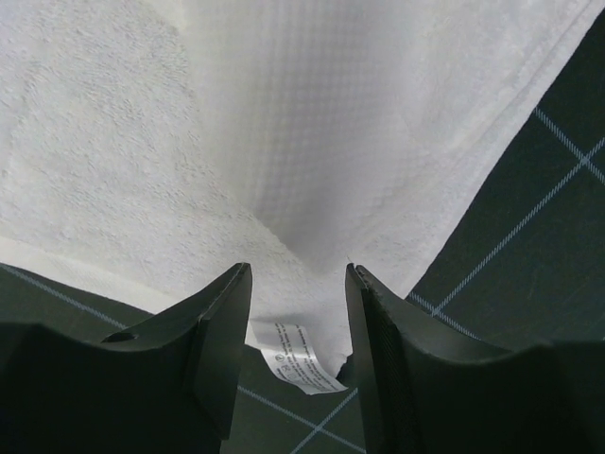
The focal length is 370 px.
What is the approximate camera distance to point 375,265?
19.7 cm

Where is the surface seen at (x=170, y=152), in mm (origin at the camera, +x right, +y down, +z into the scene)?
(-61, -34, 169)

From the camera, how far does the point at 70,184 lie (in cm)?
17.1

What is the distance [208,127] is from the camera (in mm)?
164

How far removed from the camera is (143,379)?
5.2cm

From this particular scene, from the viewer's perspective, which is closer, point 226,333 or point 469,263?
point 226,333

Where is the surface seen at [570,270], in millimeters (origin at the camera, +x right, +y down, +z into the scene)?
(151, 25, 207)

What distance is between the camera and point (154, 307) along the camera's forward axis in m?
0.20

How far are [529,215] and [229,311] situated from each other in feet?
0.55

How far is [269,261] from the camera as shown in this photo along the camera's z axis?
0.19 meters

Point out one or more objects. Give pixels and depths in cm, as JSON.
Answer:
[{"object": "care label", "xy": [298, 361], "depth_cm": 18.8}]

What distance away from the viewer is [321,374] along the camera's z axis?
19.7 centimetres

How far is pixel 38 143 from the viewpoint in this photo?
0.535ft

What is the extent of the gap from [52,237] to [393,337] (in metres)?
0.18

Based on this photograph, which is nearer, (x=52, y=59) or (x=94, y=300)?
(x=52, y=59)

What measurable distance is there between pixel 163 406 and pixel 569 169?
209mm

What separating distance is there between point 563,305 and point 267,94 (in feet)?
0.68

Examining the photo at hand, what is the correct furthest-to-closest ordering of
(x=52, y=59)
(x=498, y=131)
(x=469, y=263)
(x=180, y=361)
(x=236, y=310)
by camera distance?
(x=469, y=263) > (x=498, y=131) > (x=52, y=59) > (x=236, y=310) > (x=180, y=361)
